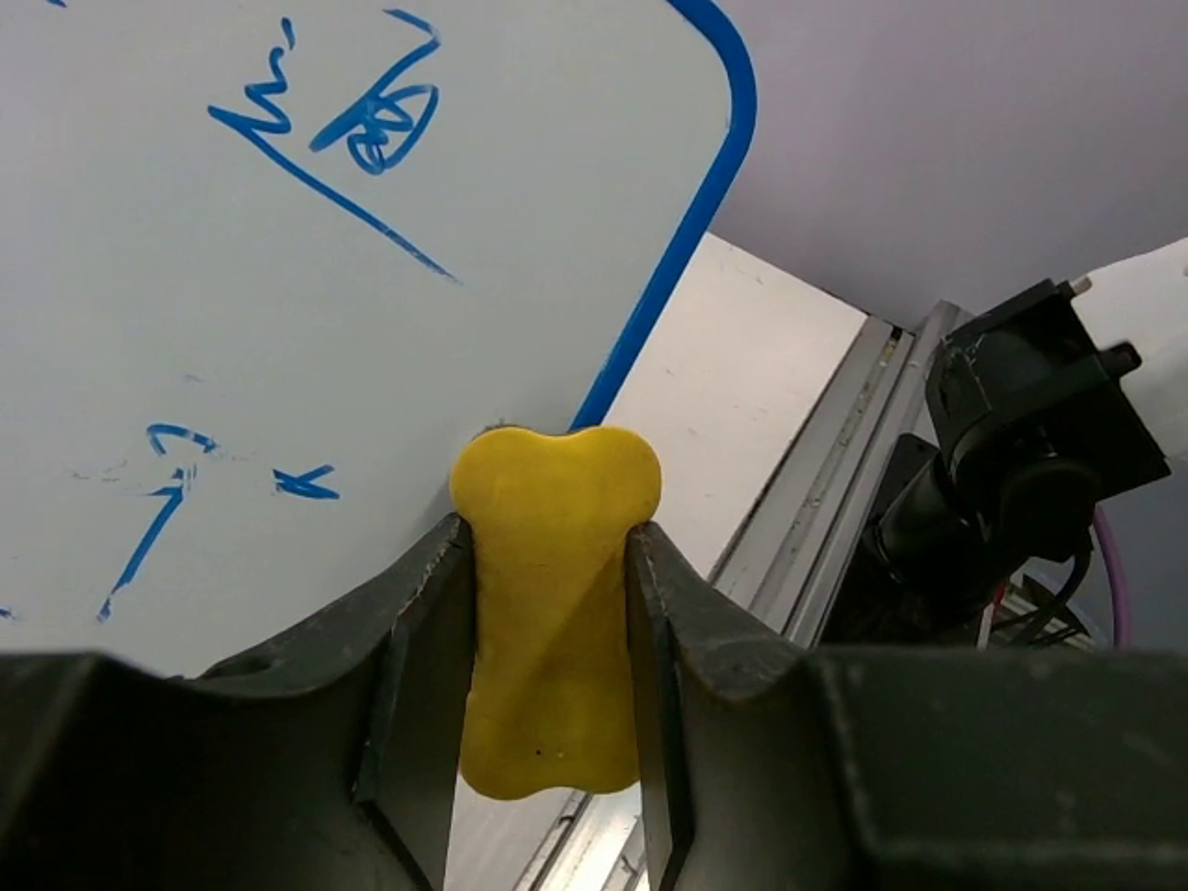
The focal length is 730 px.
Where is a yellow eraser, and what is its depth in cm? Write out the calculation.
Location: (550, 505)
Edges: (555, 437), (555, 786)
Span in the image = 786 − 437 = 349 px
Physical span ≈ 6.6 cm
Depth = focal length × physical span / span in the image = 730 × 6.6 / 349 = 13.8 cm
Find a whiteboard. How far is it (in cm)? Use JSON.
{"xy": [320, 240], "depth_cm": 13.5}
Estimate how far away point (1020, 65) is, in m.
0.476
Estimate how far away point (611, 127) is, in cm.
14.7
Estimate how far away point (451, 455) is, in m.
0.142
